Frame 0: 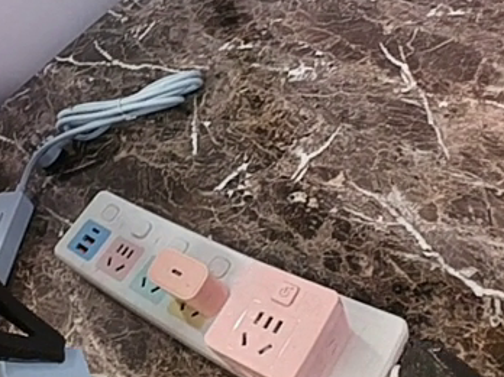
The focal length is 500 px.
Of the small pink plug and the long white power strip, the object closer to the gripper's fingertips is the small pink plug.
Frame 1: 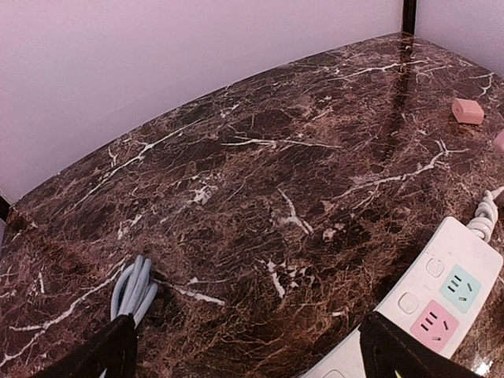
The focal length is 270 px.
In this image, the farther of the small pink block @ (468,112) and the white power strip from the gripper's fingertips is the small pink block.
